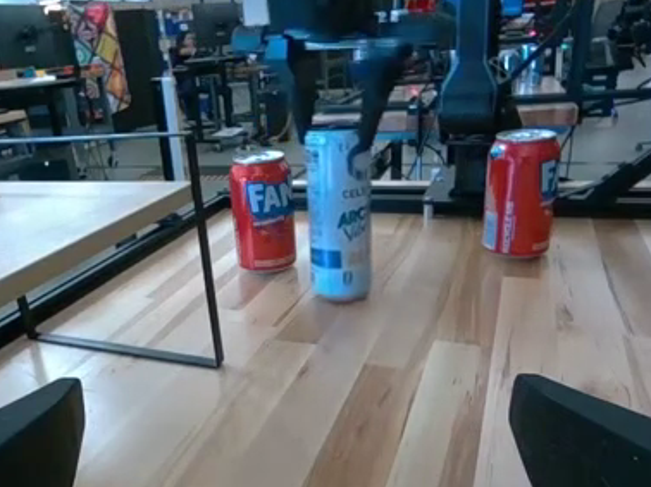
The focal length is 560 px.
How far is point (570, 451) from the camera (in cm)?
8.8
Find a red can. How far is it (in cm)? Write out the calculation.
Position in the image: (264, 212)
Edges: (255, 149), (269, 271)
Size in the image = sqrt((269 - 255)^2 + (271 - 149)^2) = 123 px
Physical size: about 12.8 cm
Distance = focal length * physical size / size in the image = 560 * 12.8 / 123 = 58.3 cm
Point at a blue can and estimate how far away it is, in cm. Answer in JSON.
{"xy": [341, 214], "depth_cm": 49.2}
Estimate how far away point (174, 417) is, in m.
0.388
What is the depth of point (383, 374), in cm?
41.2
